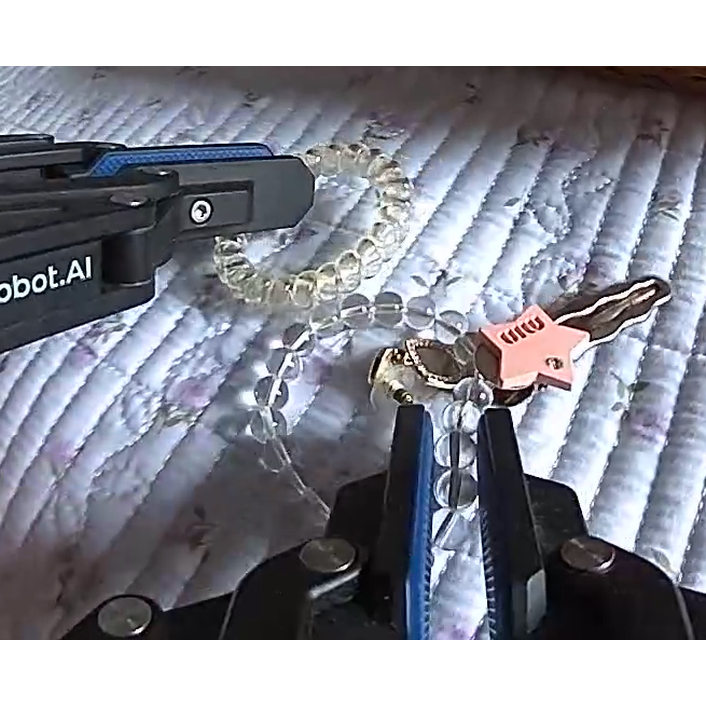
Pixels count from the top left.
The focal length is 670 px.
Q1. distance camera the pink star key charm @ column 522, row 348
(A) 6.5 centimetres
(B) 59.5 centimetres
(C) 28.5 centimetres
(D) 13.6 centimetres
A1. (D)

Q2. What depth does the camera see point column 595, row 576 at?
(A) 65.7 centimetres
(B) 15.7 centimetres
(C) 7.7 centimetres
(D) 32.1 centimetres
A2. (C)

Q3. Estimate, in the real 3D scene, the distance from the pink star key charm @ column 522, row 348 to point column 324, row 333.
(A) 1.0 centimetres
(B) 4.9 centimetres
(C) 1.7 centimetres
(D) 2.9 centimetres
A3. (B)

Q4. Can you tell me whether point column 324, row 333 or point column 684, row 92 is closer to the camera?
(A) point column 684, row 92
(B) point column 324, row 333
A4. (B)

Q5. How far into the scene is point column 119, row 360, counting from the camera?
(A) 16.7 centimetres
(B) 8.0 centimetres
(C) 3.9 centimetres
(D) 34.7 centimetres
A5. (A)

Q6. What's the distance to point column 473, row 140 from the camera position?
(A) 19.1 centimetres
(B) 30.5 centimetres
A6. (A)

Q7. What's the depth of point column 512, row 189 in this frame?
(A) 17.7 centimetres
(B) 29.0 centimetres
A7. (A)

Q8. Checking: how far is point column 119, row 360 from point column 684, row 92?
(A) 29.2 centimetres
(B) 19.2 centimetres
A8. (B)

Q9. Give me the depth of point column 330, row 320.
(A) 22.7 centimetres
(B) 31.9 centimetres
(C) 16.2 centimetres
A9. (C)

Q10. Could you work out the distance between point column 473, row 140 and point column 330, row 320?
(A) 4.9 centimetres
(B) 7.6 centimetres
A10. (B)

